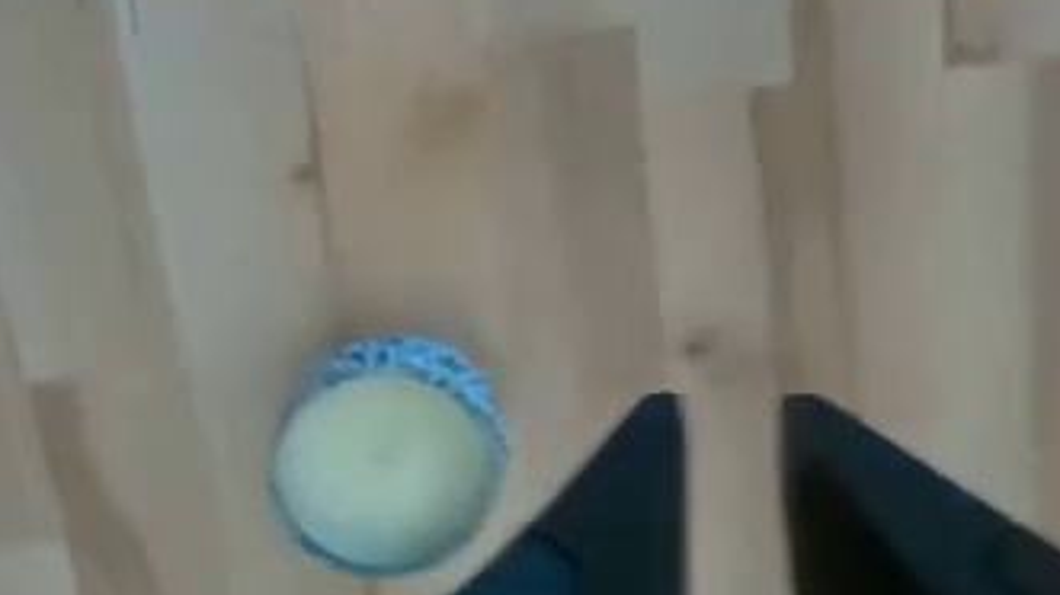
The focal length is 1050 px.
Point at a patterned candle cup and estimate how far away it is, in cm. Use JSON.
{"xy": [392, 449], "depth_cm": 30.0}
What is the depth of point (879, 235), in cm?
31.1
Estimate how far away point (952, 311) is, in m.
0.32
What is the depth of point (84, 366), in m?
0.29
